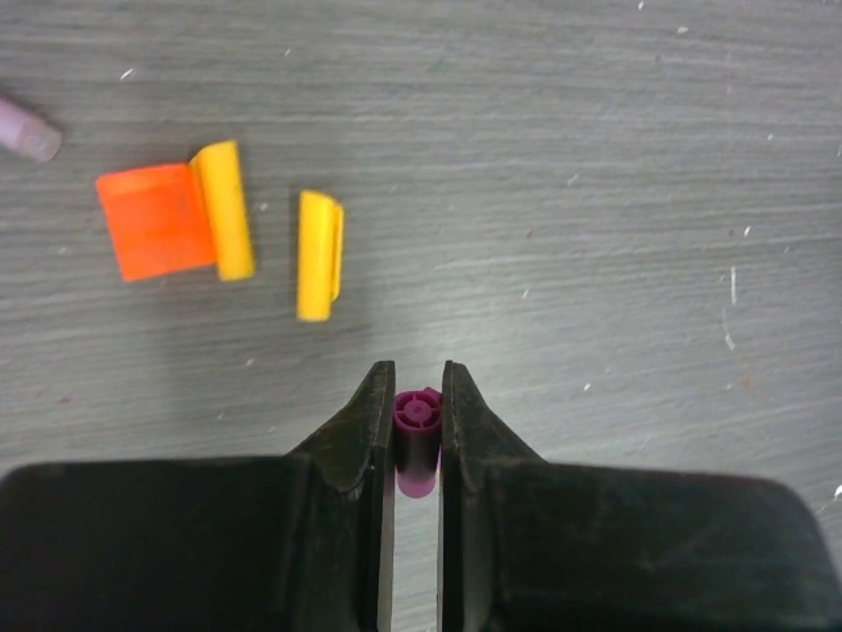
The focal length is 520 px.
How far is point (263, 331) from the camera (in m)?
0.177
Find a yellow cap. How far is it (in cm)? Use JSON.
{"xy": [320, 213], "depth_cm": 16.5}
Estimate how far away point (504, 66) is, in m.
0.186
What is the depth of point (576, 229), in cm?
20.5
